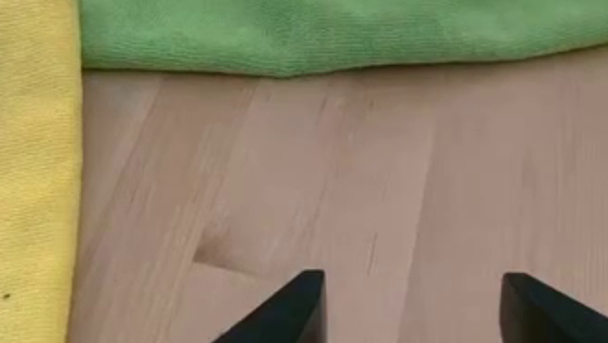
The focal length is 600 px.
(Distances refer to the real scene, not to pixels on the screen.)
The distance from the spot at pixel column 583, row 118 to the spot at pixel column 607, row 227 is 6 cm.
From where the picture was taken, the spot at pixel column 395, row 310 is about 24 cm away.
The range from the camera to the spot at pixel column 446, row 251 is 26 cm.
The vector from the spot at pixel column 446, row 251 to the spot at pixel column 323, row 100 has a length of 10 cm.
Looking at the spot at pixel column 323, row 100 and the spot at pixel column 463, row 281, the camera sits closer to the spot at pixel column 463, row 281.
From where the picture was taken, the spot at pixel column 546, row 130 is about 29 cm away.
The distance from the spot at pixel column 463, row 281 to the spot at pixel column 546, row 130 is 10 cm.
